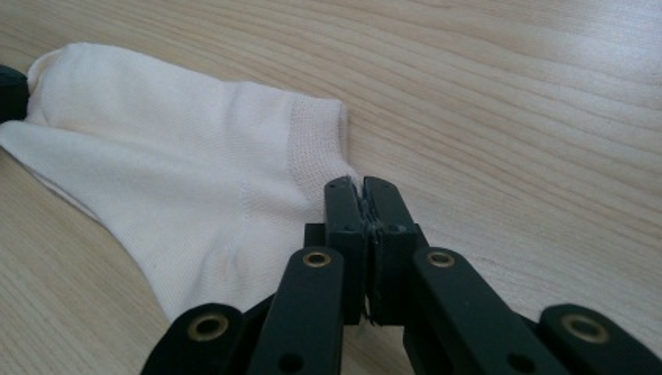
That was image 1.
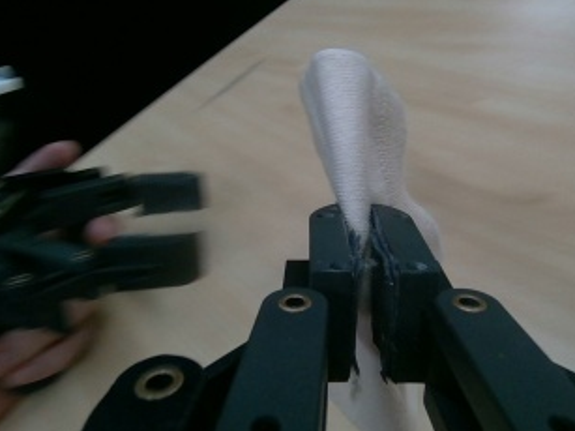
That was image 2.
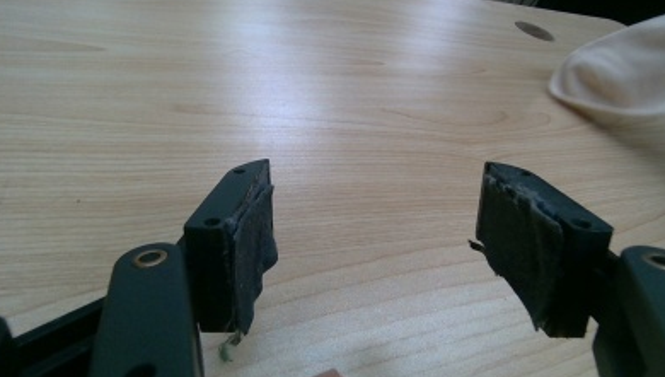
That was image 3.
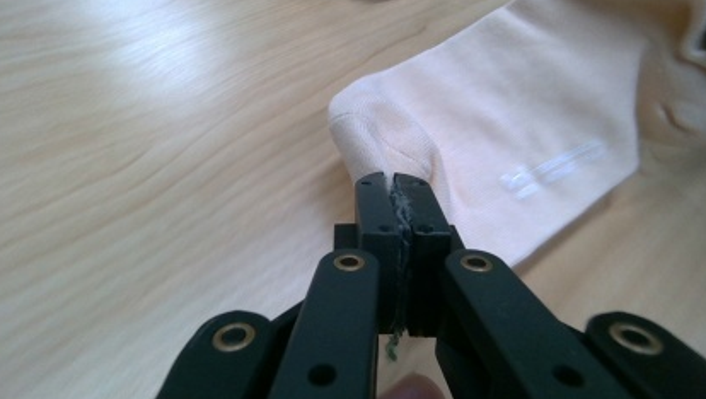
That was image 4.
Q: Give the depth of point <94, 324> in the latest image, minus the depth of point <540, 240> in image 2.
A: -3 in
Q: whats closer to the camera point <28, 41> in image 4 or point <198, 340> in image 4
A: point <198, 340> in image 4
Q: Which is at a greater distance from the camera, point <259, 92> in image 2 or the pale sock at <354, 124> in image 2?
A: point <259, 92> in image 2
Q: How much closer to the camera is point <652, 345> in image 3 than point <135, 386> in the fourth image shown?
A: 2 in
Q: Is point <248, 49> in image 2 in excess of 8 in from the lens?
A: yes
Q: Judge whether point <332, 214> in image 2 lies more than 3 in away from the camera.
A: yes
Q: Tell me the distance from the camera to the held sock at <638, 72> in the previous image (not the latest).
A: 11 in
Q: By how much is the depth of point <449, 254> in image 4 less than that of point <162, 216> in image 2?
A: 9 in
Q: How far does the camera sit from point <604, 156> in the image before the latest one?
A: 10 in
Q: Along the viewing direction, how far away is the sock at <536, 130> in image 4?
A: 7 in
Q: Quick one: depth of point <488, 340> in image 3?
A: 5 in
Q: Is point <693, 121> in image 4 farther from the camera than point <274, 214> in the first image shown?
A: yes
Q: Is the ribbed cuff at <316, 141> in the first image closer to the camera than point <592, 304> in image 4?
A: yes
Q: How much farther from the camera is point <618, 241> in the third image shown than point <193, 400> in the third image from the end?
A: 5 in
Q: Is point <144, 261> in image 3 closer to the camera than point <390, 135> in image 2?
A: yes
